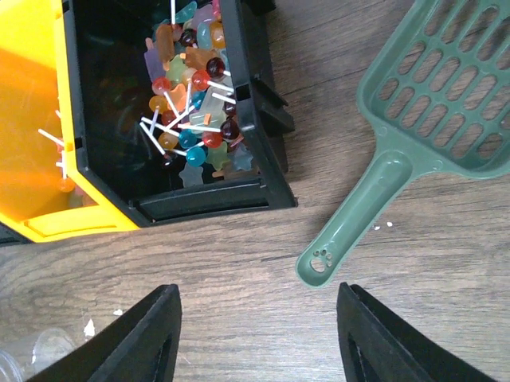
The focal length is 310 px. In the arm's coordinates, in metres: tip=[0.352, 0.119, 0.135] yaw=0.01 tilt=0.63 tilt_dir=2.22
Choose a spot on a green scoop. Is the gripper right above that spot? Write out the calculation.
Green scoop: at (374, 199)
Where the gripper would land: (325, 255)
Gap right in the picture ≈ 0.028 m
Gap up in the picture ≈ 0.034 m
Picture right, in the arm's axes = (cos(yaw), sin(yaw)) = (cos(0.01), sin(0.01)) = (1.000, 0.010)
Picture up, in the arm's axes = (-sin(yaw), cos(yaw)) = (-0.010, 1.000)
Move = gap right × picture right + gap up × picture up = 0.028 × (1.000, 0.010) + 0.034 × (-0.010, 1.000) = (0.028, 0.034) m
Target = tip + move = (0.352, 0.119) + (0.028, 0.034) = (0.380, 0.153) m
Length of the move = √(0.028² + 0.034²) = 0.044 m
Lined up (within 0.02 m)? 0.044 ≥ 0.02, so no
